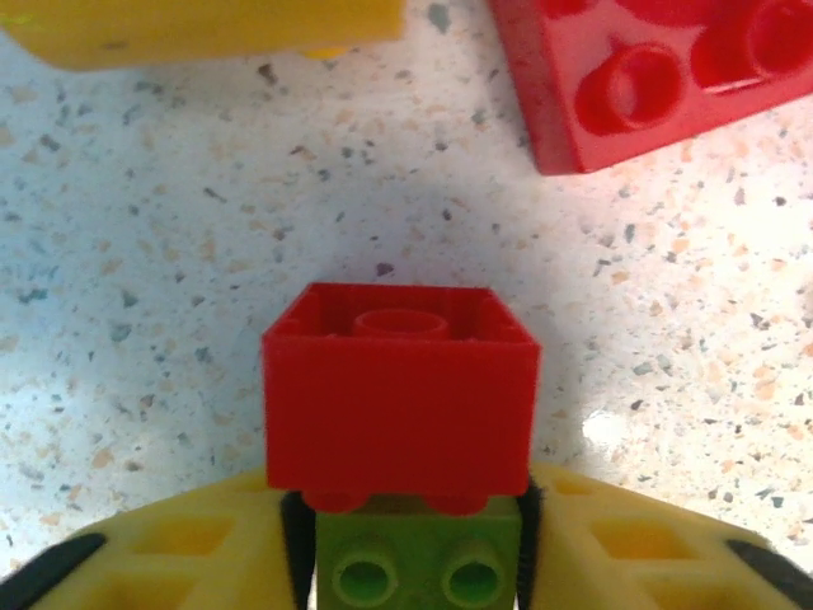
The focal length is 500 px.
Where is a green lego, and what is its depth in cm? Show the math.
Position in the image: (394, 553)
Opposite edges: (316, 552), (518, 552)
Size in pixels = 518 − 316 = 202 px
Real size ≈ 3.0 cm
Depth = focal length × real size ÷ size in pixels = 500 × 3.0 ÷ 202 = 7.4 cm
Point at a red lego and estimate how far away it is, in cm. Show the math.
Position in the image: (402, 386)
Opposite edges: (264, 396), (534, 401)
Size in pixels = √((534 − 264)² + (401 − 396)²) = 270 px
Real size ≈ 3.1 cm
Depth = focal length × real size ÷ size in pixels = 500 × 3.1 ÷ 270 = 5.7 cm
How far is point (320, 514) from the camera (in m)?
0.069
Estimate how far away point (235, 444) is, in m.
0.091
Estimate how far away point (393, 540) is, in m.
0.071
